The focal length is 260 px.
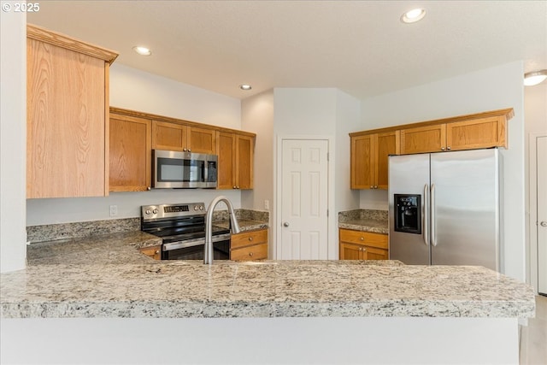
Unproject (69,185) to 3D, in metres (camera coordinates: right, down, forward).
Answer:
(-1.27, 0.02, 1.62)

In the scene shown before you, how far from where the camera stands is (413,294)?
665 millimetres

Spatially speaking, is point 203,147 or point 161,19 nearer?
point 161,19

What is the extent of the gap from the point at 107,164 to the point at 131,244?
89 cm

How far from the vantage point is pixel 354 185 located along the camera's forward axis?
370 centimetres

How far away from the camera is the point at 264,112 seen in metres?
3.66

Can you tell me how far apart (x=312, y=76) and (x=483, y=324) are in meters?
2.91

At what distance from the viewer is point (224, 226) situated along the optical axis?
334 cm

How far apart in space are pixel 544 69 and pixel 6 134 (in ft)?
14.6

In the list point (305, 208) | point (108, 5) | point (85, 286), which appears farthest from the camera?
point (305, 208)

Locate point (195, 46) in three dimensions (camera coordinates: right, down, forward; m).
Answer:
(-0.74, -1.28, 2.46)

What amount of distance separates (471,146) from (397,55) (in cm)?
122

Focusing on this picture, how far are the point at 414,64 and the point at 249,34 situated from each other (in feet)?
5.98

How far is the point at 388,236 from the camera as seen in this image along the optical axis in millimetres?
3023

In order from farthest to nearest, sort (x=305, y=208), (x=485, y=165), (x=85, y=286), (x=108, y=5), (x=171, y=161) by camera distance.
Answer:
(x=305, y=208), (x=171, y=161), (x=485, y=165), (x=108, y=5), (x=85, y=286)

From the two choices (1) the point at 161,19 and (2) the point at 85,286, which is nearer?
(2) the point at 85,286

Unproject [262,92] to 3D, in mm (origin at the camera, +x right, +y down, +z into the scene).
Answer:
(-151, -1268, 3682)

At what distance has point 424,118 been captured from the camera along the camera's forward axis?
3434 mm

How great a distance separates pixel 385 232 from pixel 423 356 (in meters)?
2.51

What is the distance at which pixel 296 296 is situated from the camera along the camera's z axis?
0.66 m

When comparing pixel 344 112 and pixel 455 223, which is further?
pixel 344 112

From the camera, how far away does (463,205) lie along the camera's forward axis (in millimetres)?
2510

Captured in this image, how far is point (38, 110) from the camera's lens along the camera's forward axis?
1488 mm
